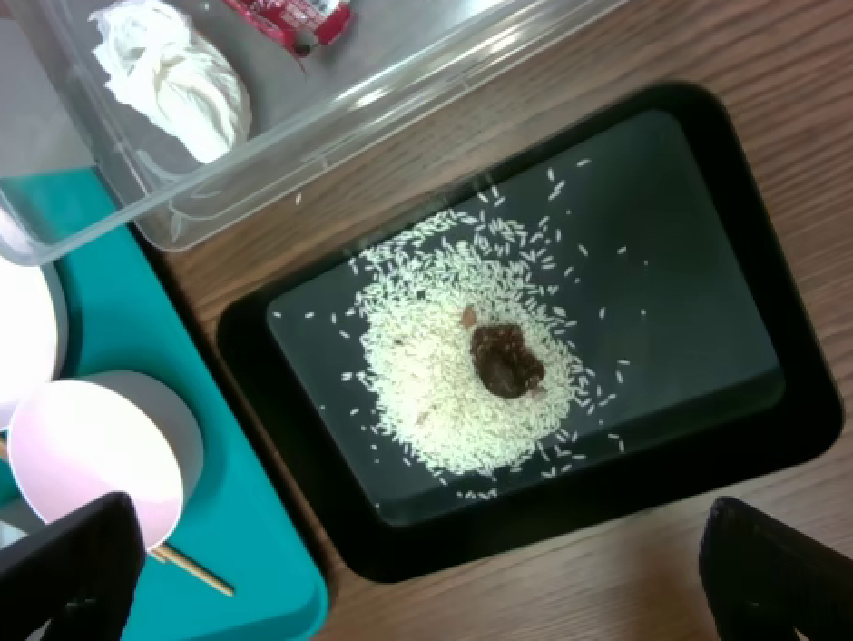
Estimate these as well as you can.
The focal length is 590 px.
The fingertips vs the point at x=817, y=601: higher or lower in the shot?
Higher.
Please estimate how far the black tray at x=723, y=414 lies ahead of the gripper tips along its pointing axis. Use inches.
7.5 in.
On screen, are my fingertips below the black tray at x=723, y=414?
Yes.
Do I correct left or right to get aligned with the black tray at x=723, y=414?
Right.
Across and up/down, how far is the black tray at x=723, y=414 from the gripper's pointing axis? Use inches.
Right 6.4 in, down 4.3 in.
